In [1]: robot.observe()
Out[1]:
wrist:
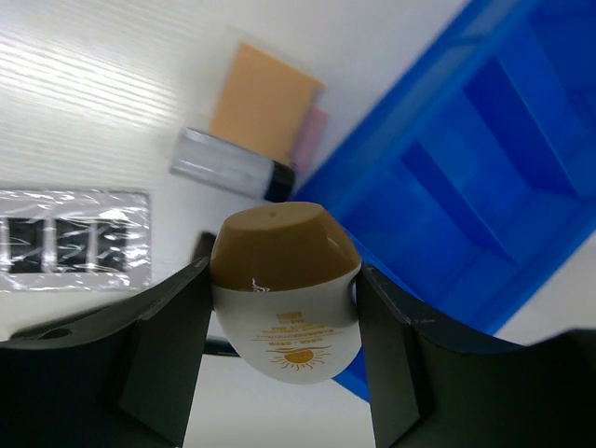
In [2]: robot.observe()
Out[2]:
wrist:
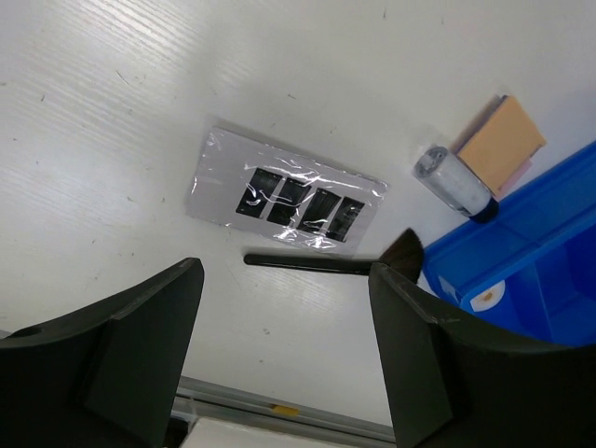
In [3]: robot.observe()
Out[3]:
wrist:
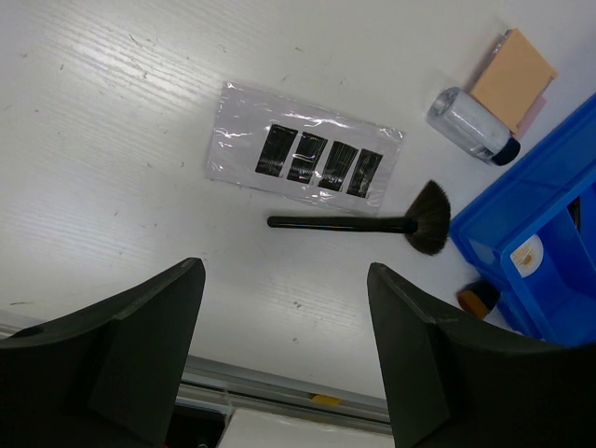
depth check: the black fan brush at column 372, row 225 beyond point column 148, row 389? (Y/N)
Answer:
Y.
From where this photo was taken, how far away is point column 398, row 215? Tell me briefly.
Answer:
The camera is 36.7 centimeters from point column 398, row 215.
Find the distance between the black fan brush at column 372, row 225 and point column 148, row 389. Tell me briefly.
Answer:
Roughly 28.4 centimeters.
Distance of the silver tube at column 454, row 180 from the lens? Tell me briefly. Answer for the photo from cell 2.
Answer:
Looks like 32.4 centimeters.
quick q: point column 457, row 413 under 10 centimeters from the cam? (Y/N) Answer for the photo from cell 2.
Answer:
Y.
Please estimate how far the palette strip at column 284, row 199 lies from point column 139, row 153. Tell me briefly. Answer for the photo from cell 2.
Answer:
12.4 centimeters
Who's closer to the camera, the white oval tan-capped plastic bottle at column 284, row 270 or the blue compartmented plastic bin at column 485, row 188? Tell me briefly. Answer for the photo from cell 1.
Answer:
That would be the white oval tan-capped plastic bottle.
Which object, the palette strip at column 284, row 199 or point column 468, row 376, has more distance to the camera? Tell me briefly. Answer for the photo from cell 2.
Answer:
Looks like the palette strip at column 284, row 199.
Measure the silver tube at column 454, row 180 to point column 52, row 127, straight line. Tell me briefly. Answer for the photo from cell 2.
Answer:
Around 32.5 centimeters, point to point.
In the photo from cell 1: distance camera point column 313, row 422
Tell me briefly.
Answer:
Looks like 40.6 centimeters.
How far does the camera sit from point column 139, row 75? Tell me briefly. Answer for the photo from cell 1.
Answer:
Close to 25.7 centimeters.
